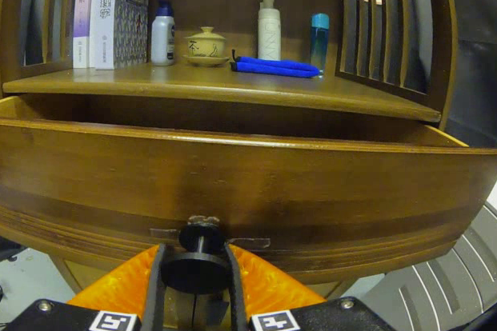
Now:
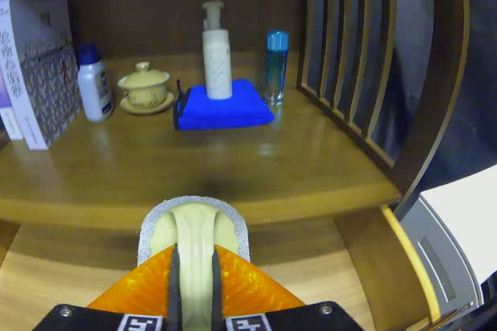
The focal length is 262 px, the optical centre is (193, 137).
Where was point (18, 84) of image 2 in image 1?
[108, 8]
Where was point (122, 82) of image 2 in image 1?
[187, 37]
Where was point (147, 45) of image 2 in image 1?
[210, 23]
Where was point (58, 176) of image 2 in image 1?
[123, 76]
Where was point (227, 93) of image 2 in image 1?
[276, 59]
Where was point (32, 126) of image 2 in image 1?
[106, 45]
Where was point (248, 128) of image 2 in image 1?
[295, 77]
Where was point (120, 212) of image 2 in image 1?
[185, 86]
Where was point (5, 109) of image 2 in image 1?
[79, 38]
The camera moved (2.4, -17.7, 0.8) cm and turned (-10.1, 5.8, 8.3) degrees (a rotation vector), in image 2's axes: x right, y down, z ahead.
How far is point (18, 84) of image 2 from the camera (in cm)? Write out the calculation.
Match in image 1: (108, 8)
Lens distortion: too large to triangulate
Estimated depth: about 27.0 cm
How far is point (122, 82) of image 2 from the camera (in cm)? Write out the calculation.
Match in image 1: (187, 37)
Lens distortion: too large to triangulate
Estimated depth: about 39.3 cm
